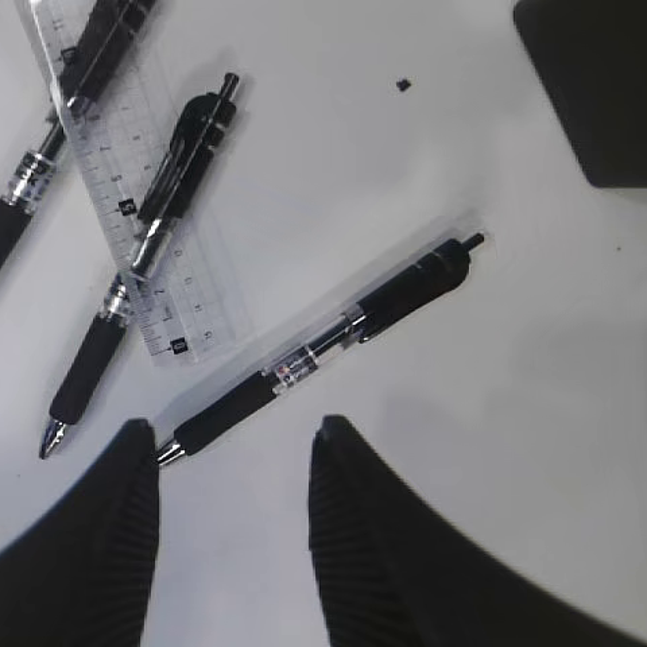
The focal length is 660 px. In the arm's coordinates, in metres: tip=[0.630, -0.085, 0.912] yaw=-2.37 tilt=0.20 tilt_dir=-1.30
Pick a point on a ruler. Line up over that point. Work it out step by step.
Ruler: at (135, 190)
Going straight down, the gripper lands at: (195, 291)
Offset right in the picture ≈ -0.018 m
Offset up in the picture ≈ 0.034 m
Picture right, in the arm's axes = (cos(yaw), sin(yaw)) = (cos(-2.37), sin(-2.37)) = (-0.717, -0.697)
Picture up, in the arm's axes = (-sin(yaw), cos(yaw)) = (0.697, -0.717)
Move = offset right * picture right + offset up * picture up = -0.018 * (-0.717, -0.697) + 0.034 * (0.697, -0.717) = (0.037, -0.012) m
Target = tip + move = (0.630, -0.085) + (0.037, -0.012) = (0.667, -0.097) m
Length of the move = sqrt(0.037^2 + (-0.012)^2) = 0.039 m
Lined up before the move (within 0.02 m)? 0.039 >= 0.02, so no
